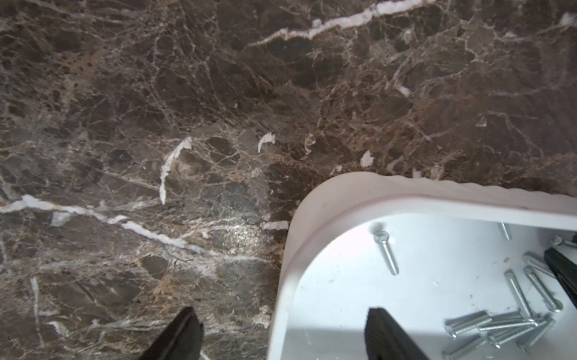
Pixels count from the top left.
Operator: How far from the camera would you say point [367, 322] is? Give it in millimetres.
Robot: 103 millimetres
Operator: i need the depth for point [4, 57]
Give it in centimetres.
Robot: 12.4 centimetres
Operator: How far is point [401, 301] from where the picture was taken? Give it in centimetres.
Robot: 19.4 centimetres
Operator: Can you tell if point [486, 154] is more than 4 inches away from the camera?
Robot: Yes
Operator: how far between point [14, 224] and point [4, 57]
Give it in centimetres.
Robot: 8.7 centimetres
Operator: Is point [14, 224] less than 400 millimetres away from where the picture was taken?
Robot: Yes
